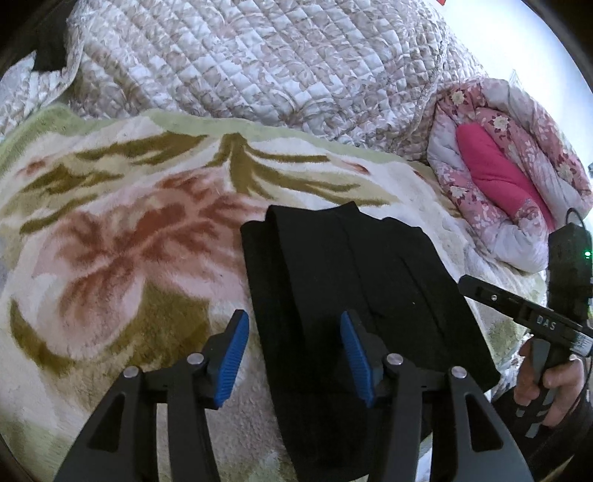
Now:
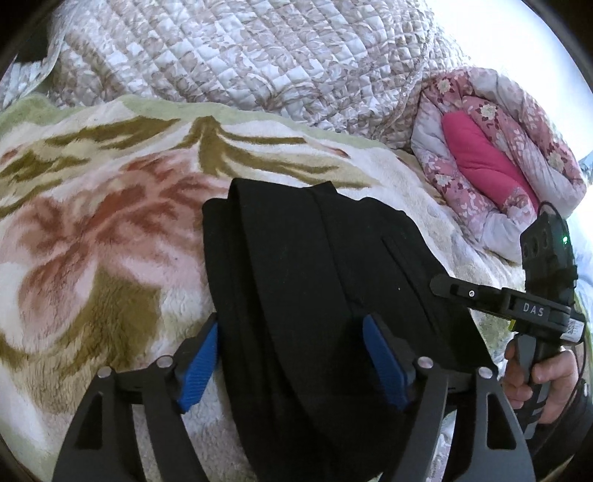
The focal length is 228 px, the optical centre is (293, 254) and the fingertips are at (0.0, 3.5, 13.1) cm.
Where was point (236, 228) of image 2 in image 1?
[276, 250]
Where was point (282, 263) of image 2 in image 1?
[319, 283]
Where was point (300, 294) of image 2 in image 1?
[335, 310]
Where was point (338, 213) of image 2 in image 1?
[361, 234]
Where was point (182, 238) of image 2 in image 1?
[224, 256]
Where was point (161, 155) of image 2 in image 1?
[195, 174]
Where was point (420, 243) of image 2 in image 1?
[434, 258]
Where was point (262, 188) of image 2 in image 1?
[295, 213]
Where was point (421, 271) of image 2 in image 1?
[435, 286]
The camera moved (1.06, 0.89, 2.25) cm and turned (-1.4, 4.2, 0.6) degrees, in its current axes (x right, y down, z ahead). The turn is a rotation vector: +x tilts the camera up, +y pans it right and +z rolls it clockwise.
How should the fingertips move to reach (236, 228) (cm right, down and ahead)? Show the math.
Match in image 1: (276, 250)
Lens distortion: small
Corrected for the turn = (276, 250) rotated by (1.4, -4.2, -0.6) degrees = (259, 245)
Parallax in x = 259 - 236 = 23 px
Pixels from centre = 259 - 293 = -34 px
Depth = (focal length * move right - pixels from centre * move ahead) / parallax = (228 * 1.06 - (-34) * 2.25) / 23 = (241.68 - (-76.5)) / 23 = 318.18 / 23 = 13.8 cm
Right of the camera = (x - centre x) * depth / focal length = (236 - 293) * 13.8 / 228 = -3.5 cm
Down from the camera = (y - centre y) * depth / focal length = (228 - 254) * 13.8 / 228 = -1.6 cm
From the fingertips = (right, down, depth) - fingertips = (-3.5, -1.6, 13.8) - (0.0, 3.5, 13.1) = (-3.5, -5.1, 0.7) cm
Between the fingers? no
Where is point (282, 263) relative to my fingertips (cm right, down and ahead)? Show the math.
Match in image 1: (319, 283)
Lens distortion: small
Corrected for the turn = (319, 283) rotated by (1.4, -4.2, -0.6) degrees = (302, 277)
Parallax in x = 302 - 282 = 20 px
Pixels from centre = 302 - 293 = 9 px
Depth = (focal length * move right - pixels from centre * move ahead) / parallax = (228 * 1.06 - 9 * 2.25) / 20 = (241.68 - 20.25) / 20 = 221.43 / 20 = 11.1 cm
Right of the camera = (x - centre x) * depth / focal length = (282 - 293) * 11.1 / 228 = -0.5 cm
Down from the camera = (y - centre y) * depth / focal length = (263 - 254) * 11.1 / 228 = 0.4 cm
From the fingertips = (right, down, depth) - fingertips = (-0.5, 0.4, 11.1) - (0.0, 3.5, 13.1) = (-0.5, -3.1, -2.0) cm
Between the fingers? no
